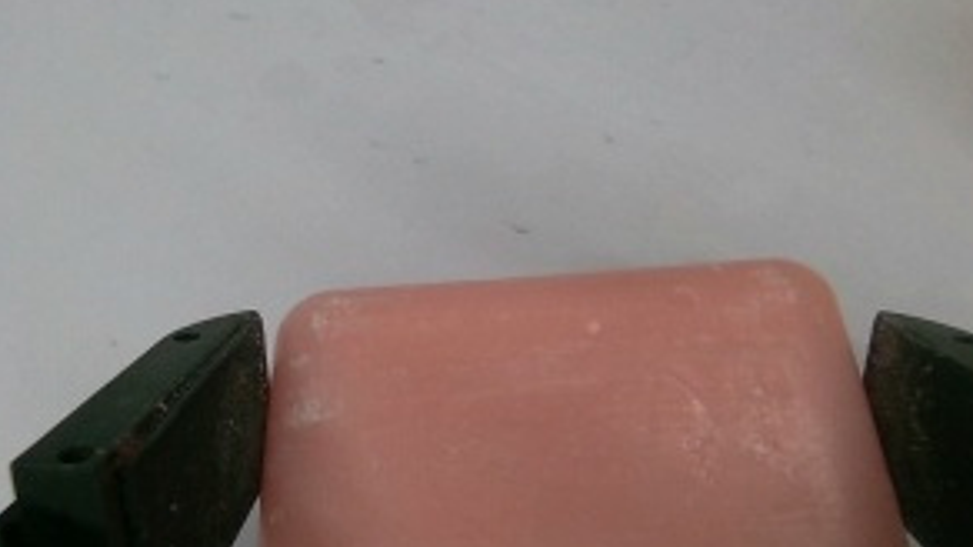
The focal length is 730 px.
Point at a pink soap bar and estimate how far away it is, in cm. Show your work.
Pixel: (578, 498)
Endpoints: (265, 504), (880, 465)
Size in the image = √((880 − 265)² + (504 − 465)²) = 616 px
Actual size ≈ 6.7 cm
Distance from the camera = focal length × actual size / size in the image = 730 × 6.7 / 616 = 7.9 cm
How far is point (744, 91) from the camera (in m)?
0.146
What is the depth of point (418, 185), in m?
0.141
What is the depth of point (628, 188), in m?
0.138
